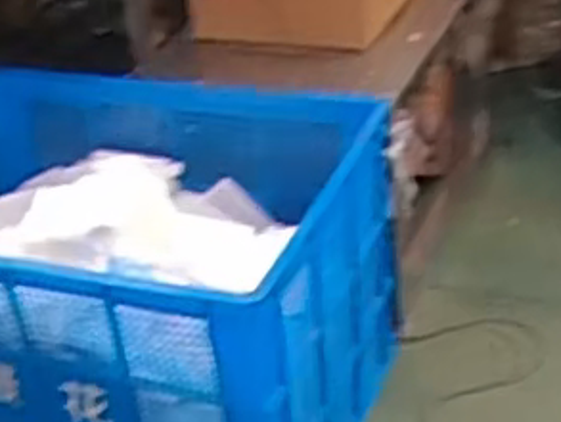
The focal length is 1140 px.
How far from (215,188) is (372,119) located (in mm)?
313

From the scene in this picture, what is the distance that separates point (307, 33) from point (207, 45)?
1.038 feet

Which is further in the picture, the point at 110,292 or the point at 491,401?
the point at 491,401

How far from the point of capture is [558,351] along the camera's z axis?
7.055 ft

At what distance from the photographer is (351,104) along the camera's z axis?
1.945m

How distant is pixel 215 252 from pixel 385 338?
15.87 inches

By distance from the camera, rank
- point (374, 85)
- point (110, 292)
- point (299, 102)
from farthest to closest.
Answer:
1. point (374, 85)
2. point (299, 102)
3. point (110, 292)

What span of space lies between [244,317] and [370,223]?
0.547 meters

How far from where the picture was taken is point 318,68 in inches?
88.83

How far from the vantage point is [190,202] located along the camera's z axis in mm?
2041

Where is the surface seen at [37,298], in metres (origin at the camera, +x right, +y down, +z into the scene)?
(-0.342, 0.123, 1.584)

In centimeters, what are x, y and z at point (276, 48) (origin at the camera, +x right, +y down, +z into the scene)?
(-0.8, -30.8, 218.8)

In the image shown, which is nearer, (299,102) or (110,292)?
(110,292)

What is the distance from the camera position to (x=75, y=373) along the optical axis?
1.664 metres

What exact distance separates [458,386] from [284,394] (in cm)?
59.9

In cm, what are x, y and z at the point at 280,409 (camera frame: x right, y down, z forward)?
(0.0, 27.2, 157.5)

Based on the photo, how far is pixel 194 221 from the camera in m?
1.920

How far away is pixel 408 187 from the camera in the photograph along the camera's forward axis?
2096 millimetres

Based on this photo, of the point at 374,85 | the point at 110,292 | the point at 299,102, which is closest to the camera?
the point at 110,292

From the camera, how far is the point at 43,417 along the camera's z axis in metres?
1.741

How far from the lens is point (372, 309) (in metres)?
2.049

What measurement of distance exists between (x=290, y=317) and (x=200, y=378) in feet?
0.500

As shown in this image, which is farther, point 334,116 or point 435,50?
point 435,50
